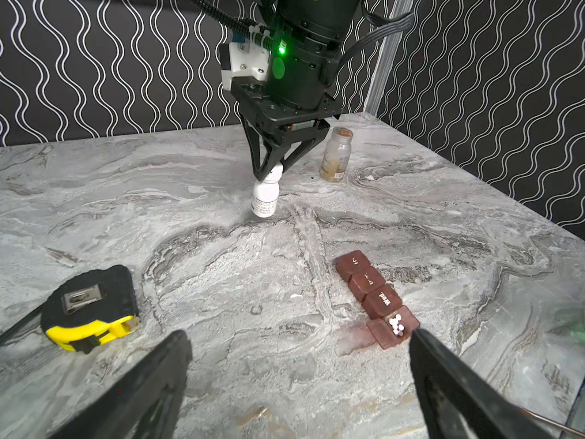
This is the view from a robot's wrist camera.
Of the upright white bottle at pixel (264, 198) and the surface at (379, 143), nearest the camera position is the upright white bottle at pixel (264, 198).
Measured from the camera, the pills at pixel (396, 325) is 28 cm away.
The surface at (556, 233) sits 48 cm from the camera.
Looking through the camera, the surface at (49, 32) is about 41 cm away.
